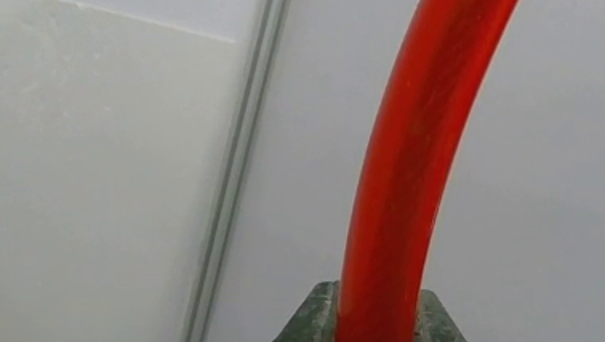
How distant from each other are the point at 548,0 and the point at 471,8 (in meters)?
0.780

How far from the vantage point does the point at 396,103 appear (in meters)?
0.099

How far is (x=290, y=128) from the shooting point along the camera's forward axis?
1.000 metres

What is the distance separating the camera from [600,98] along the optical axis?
77.0cm

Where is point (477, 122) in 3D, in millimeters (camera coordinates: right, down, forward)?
(220, -61, 850)

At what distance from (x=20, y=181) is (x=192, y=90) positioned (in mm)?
258

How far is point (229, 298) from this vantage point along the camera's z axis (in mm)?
1061

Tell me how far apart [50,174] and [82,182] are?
1.79 inches

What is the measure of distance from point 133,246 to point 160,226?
50 millimetres

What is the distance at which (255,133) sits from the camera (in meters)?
1.032

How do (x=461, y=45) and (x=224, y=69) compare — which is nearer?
(x=461, y=45)

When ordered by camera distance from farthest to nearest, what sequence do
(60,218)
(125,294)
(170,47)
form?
(125,294) > (170,47) > (60,218)

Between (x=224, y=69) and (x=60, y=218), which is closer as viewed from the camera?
(x=60, y=218)

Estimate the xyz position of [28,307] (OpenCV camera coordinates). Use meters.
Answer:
(-0.314, 0.160, 0.831)

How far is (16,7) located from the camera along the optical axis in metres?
0.718

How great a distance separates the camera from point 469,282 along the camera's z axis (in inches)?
33.60

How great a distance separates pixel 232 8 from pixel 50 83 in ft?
0.925

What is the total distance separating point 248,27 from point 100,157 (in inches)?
11.19

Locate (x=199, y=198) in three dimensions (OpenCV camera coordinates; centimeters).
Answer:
(-14.4, 4.1, 101.2)

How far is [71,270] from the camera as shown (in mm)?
867

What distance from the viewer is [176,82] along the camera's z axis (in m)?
0.913

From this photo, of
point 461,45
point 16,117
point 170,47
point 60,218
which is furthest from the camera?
point 170,47

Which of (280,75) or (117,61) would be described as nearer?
(117,61)
